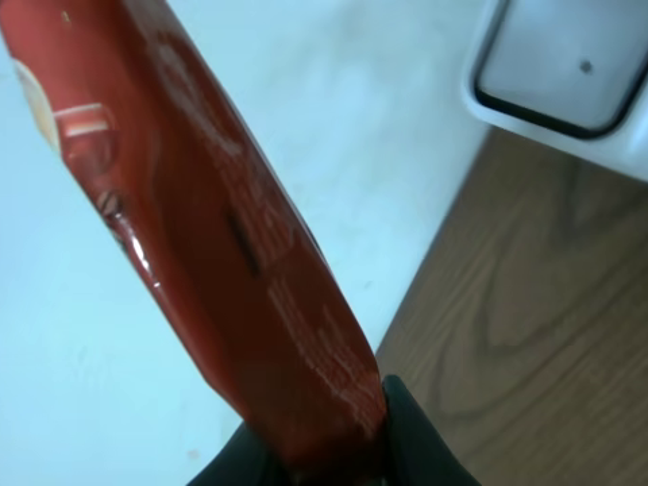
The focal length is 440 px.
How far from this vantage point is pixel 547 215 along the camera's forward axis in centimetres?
29.9

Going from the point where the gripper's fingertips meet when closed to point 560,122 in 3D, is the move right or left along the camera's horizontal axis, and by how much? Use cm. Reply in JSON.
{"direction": "right", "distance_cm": 11.8}

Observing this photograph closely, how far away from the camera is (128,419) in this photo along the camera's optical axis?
1.281 ft

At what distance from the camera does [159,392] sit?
38.7cm

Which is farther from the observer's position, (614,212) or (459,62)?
(459,62)

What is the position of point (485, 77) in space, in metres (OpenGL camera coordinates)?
(0.090, 0.092, -0.241)

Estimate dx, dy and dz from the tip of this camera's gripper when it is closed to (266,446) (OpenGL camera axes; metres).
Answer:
(-0.010, 0.004, 0.031)

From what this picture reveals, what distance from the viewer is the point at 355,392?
7.0cm

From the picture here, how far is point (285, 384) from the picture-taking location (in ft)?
0.21

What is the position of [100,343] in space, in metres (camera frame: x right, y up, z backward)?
(-0.168, -0.076, -0.332)

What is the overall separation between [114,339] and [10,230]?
11.3 centimetres

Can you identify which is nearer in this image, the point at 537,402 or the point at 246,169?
the point at 246,169

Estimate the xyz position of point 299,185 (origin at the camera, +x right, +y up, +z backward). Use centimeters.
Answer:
(-1.8, 4.1, -31.7)

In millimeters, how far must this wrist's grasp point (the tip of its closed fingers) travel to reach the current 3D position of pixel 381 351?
376

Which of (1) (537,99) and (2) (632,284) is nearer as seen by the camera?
(1) (537,99)

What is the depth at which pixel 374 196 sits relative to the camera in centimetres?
34.8

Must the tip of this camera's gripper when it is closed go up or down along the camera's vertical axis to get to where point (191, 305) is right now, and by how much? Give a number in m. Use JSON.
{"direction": "up", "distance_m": 0.026}

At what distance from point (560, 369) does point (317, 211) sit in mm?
201

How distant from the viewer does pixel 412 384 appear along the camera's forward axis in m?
0.41

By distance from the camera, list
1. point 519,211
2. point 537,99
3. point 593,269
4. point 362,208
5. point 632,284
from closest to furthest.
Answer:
point 537,99
point 632,284
point 593,269
point 519,211
point 362,208

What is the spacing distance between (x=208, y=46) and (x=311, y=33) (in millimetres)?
61

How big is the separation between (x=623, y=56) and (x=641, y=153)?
4.5 centimetres

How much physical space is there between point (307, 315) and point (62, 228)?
0.26 metres

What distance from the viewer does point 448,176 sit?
0.36 meters

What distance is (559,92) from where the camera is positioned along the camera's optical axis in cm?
21.5

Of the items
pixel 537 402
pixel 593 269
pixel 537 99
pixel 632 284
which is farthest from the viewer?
pixel 537 402

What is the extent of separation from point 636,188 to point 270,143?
22.3 centimetres
